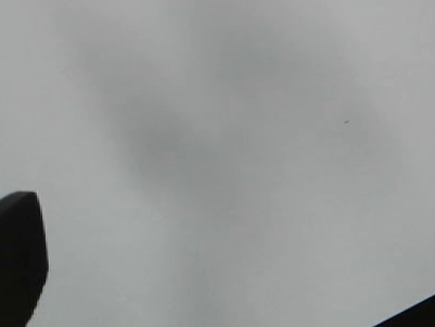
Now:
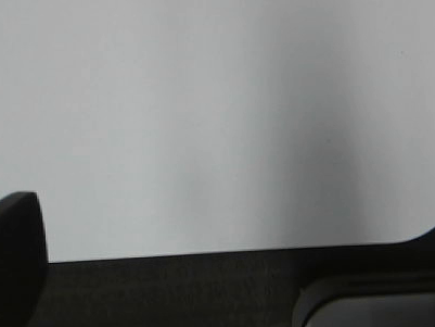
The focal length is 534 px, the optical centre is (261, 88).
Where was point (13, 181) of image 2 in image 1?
out of view
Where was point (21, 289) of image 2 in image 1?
on the gripper
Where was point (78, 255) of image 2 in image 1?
out of view
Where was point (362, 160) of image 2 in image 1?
out of view
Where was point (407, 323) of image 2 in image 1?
out of view
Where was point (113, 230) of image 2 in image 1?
out of view
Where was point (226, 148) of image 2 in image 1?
out of view
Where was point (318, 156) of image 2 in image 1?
out of view
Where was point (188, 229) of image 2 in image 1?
out of view
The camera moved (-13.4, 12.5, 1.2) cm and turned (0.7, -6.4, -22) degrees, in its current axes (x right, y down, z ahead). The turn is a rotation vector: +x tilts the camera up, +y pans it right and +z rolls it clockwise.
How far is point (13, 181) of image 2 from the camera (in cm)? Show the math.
In image 1: out of view, so can't triangulate
Depth by eye ≈ 30.0 cm
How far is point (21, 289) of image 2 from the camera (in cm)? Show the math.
In image 1: it moves with the camera, so can't triangulate
Depth by eye ≈ 10.8 cm
